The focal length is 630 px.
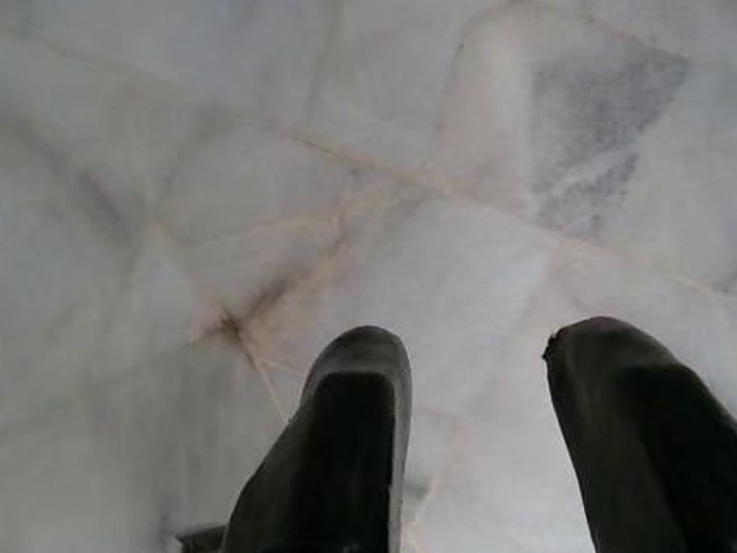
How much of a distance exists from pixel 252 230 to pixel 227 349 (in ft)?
0.43

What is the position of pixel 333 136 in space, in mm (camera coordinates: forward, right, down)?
(711, -39, -157)

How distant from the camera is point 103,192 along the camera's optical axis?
70.4 cm

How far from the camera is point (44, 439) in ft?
2.16

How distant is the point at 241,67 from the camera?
28.78 inches

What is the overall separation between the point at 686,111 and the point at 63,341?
0.75 metres

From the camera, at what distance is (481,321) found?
2.224 feet

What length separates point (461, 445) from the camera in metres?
0.66

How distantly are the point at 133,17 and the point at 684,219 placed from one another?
696mm

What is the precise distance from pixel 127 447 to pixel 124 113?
1.226ft

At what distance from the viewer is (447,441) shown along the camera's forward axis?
0.66 meters

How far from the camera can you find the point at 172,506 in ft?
2.12

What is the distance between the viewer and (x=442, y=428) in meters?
0.66

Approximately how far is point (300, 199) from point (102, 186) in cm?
22.1

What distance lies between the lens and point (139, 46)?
756 millimetres

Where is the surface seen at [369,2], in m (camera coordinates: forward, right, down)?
(0.739, 0.001, -0.321)

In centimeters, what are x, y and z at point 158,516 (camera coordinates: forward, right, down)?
(64.6, -21.7, 24.9)

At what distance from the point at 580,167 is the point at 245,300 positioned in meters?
0.40
